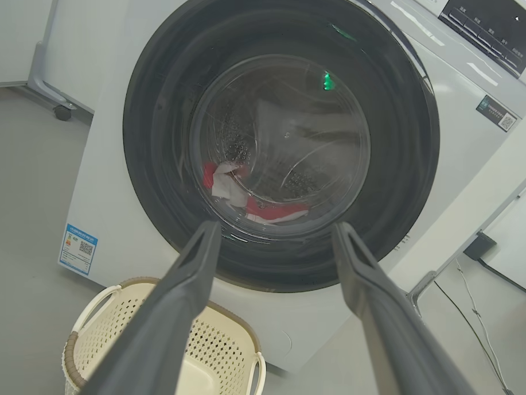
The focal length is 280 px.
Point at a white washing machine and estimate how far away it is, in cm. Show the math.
Location: (312, 105)
Edge pixels: (116, 47), (450, 202)
Size in pixels = √((450 − 116)² + (202 − 47)²) = 368 px
Actual size ≈ 56.8 cm
Distance = focal length × actual size / size in pixels = 280 × 56.8 / 368 = 43.2 cm
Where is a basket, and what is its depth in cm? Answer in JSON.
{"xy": [223, 355], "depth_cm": 55.4}
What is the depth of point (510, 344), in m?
1.547
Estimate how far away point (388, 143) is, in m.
0.408
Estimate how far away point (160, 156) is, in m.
0.440
